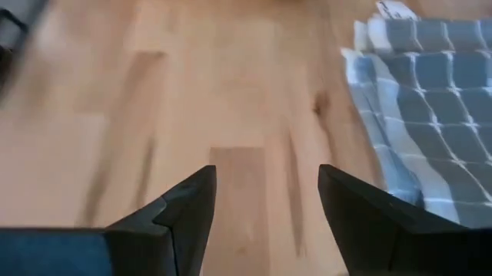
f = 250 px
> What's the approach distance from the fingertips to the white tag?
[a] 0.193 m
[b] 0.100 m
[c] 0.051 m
[a] 0.193 m
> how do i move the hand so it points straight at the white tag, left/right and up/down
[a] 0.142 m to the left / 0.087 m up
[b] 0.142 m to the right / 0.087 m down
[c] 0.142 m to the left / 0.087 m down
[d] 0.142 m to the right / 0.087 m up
[d] 0.142 m to the right / 0.087 m up
